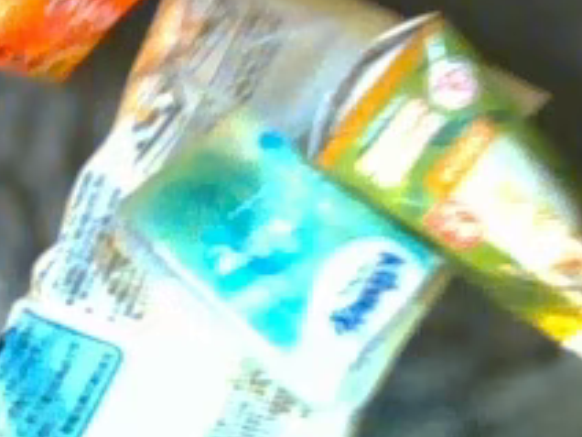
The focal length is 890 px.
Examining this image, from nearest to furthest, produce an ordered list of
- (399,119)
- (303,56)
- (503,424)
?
(399,119), (303,56), (503,424)

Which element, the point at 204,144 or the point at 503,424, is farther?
the point at 503,424

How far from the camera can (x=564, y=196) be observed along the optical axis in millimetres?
248

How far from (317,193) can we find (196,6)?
0.254ft

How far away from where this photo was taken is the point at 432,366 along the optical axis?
12.01 inches

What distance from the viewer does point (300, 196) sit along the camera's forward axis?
0.244 meters

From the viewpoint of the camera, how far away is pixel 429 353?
30.5 cm

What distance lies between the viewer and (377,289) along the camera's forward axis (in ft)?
0.779

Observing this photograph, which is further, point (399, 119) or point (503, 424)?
point (503, 424)

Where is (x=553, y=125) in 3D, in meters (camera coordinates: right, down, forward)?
(0.091, -0.033, 0.299)

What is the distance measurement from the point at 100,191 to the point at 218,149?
0.040 metres

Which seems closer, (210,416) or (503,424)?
(210,416)

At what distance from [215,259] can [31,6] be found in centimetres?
9.1

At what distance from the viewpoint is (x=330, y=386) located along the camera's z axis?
0.239 m

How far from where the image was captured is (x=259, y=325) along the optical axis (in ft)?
0.763

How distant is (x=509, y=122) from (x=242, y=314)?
0.295 ft

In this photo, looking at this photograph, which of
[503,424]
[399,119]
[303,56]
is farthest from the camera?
[503,424]

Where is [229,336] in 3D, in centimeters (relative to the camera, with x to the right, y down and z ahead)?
(-1.6, 3.3, 25.9)

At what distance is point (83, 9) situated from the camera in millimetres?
275

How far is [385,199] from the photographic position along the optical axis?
0.243 m

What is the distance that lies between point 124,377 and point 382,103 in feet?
0.338

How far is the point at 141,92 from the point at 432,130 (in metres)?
0.091

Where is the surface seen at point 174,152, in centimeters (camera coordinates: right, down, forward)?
(-3.3, -2.0, 27.4)
